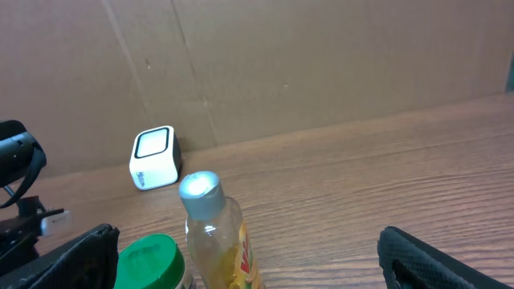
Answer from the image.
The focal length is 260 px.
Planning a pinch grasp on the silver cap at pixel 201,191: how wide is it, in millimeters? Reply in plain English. For the silver cap at pixel 201,191, the width is 29 mm.
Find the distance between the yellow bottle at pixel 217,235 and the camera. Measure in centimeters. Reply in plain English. The estimated depth of the yellow bottle at pixel 217,235 from the camera is 19.3 cm.
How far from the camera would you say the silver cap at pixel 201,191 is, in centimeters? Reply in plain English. The range from the camera to the silver cap at pixel 201,191 is 18.3 cm.
